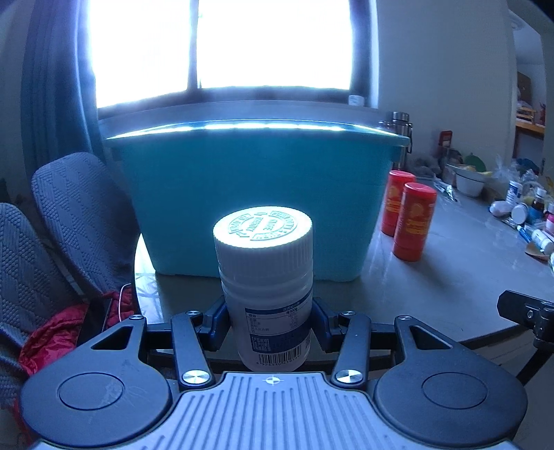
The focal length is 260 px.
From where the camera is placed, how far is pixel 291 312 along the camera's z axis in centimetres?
11.5

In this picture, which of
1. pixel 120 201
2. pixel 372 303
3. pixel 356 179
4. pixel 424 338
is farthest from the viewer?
pixel 120 201

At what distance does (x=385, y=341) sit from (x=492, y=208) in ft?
2.398

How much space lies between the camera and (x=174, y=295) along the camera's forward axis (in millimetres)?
280

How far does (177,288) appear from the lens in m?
0.292

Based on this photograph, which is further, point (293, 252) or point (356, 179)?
point (356, 179)

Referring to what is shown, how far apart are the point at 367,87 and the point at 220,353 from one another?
3.642 feet

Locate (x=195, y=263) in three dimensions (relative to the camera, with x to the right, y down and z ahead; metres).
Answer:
(-0.093, 0.028, 0.296)

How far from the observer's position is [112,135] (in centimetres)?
88.9

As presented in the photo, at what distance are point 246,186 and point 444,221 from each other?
48.3 centimetres

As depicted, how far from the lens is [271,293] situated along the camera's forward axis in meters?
0.108

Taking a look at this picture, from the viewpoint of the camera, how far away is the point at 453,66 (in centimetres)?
72.5

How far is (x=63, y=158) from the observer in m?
0.608

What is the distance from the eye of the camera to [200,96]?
94.9 centimetres

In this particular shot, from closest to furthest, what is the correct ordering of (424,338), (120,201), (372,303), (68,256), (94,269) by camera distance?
1. (424,338)
2. (372,303)
3. (68,256)
4. (94,269)
5. (120,201)

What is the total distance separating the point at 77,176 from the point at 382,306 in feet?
2.965

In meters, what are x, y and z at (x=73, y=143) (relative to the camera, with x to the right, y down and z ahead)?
(-0.807, -0.390, 0.755)

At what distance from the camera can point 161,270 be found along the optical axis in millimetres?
308

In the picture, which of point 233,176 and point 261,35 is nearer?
point 233,176

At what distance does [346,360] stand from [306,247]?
5.2 cm

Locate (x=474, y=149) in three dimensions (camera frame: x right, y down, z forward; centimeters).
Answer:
(92.0, -41.9, 88.3)

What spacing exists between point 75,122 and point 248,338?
111.1 centimetres

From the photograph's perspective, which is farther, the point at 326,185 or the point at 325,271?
the point at 325,271
